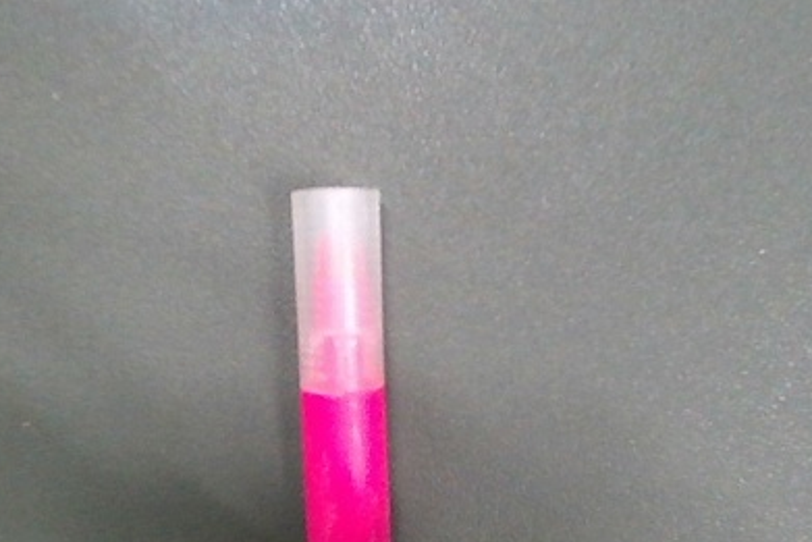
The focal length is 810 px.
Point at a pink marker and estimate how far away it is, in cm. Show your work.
Position in the image: (345, 509)
Edges: (307, 525), (392, 521)
Span in the image = sqrt((392 - 307)**2 + (525 - 521)**2) = 85 px
True span ~ 1.6 cm
Distance from the camera = focal length * true span / span in the image = 810 * 1.6 / 85 = 15.2 cm
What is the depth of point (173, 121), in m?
0.145
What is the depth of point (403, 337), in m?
0.151
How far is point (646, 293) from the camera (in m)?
0.150
